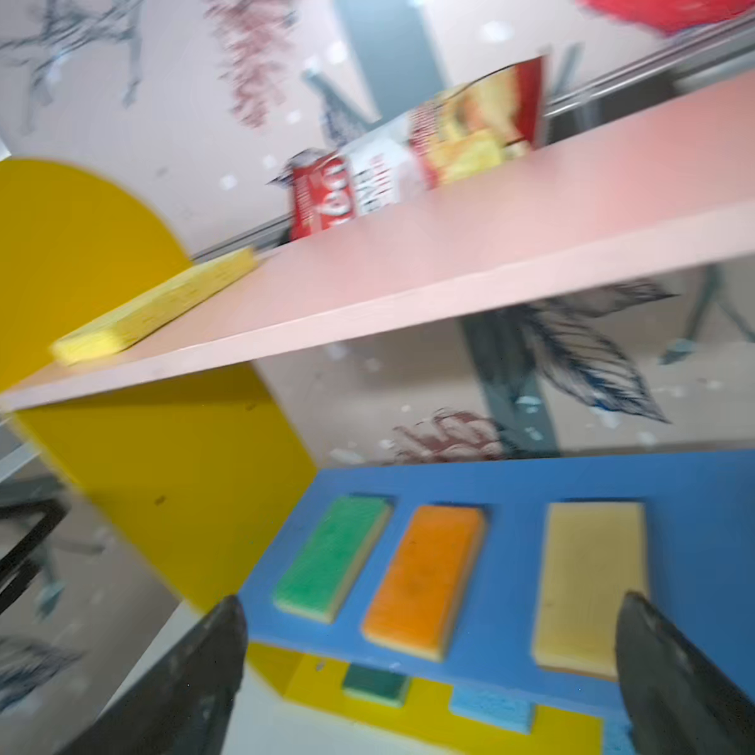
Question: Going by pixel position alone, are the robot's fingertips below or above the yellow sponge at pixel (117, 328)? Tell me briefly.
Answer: In the shot, the robot's fingertips are below the yellow sponge at pixel (117, 328).

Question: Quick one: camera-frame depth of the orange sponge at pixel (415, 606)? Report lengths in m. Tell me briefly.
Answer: Close to 0.327 meters.

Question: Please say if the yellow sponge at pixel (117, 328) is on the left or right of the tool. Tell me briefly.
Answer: I'm going with left.

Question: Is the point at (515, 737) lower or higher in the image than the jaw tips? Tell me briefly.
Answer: The point at (515, 737) is lower in the image.

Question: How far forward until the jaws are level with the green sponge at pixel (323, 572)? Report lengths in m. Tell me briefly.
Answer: Roughly 0.211 meters.

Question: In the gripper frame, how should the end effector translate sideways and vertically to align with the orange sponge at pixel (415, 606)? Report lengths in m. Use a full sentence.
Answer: It's 0.010 meters to the left and 0.212 meters down in the gripper's frame.

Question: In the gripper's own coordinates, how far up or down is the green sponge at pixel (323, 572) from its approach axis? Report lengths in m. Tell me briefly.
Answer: It's 0.245 meters down.

